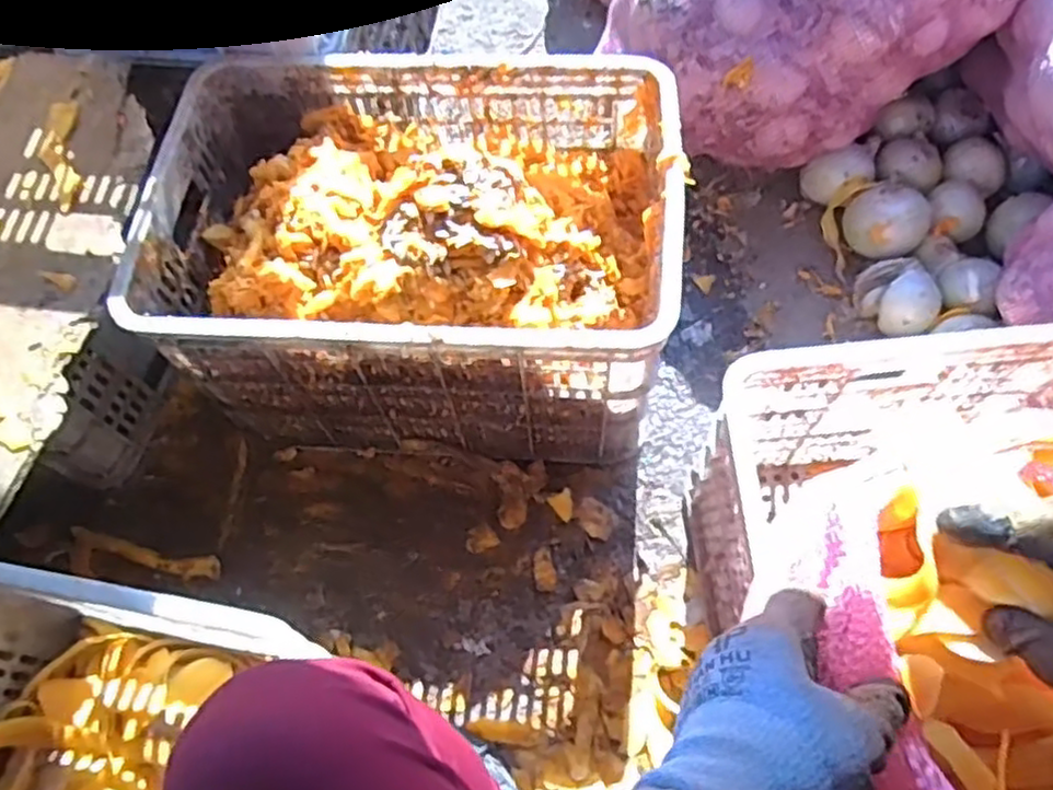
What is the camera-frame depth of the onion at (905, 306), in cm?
91.0
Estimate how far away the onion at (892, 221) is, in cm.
96.7
